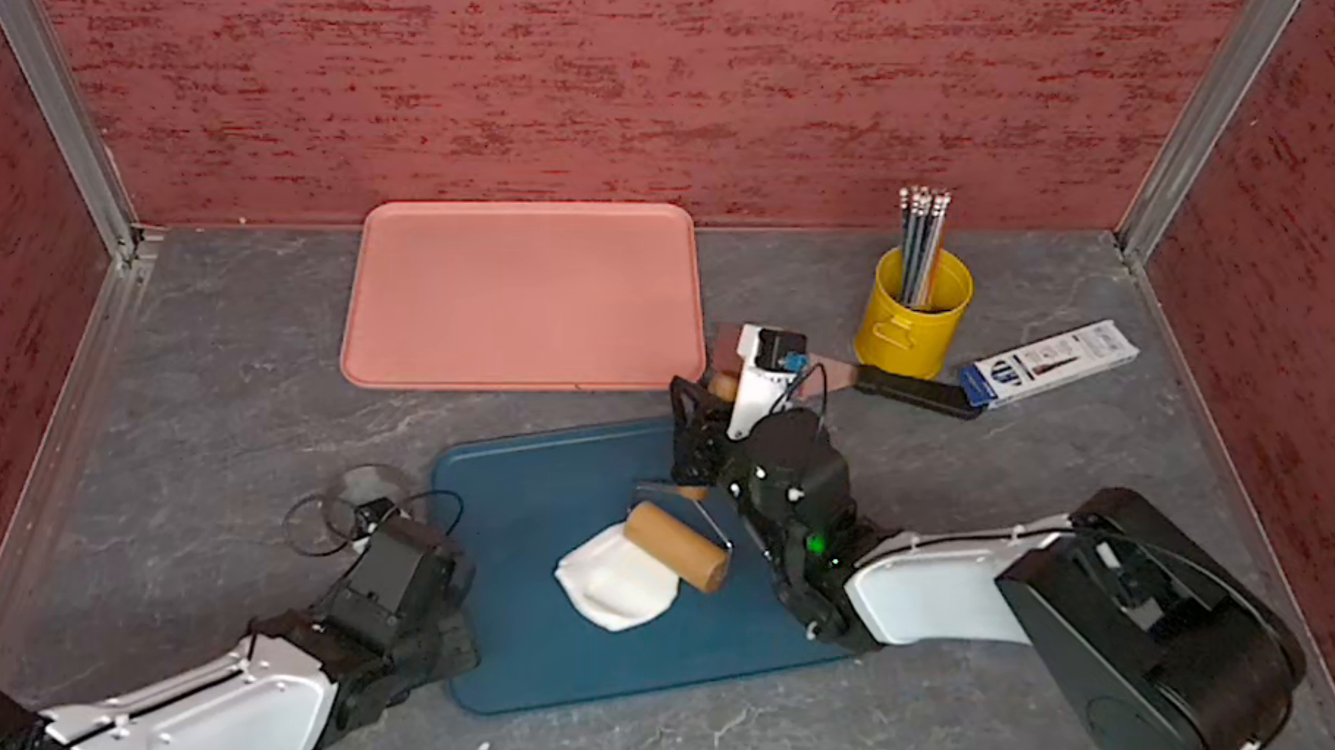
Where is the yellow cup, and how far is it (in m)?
(898, 339), 1.042 m
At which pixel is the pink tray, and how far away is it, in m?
(440, 294), 1.179 m
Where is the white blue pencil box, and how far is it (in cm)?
(1011, 375), 109.6 cm
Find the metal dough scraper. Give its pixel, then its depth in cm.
(954, 395), 107.9 cm
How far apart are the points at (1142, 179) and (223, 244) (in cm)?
105.2
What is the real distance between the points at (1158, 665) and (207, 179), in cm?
105.0
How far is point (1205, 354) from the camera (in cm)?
115.3
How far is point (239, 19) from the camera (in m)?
1.056
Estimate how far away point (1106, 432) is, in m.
1.075
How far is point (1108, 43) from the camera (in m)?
1.074
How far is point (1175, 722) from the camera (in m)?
0.487
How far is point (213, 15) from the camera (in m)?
1.051
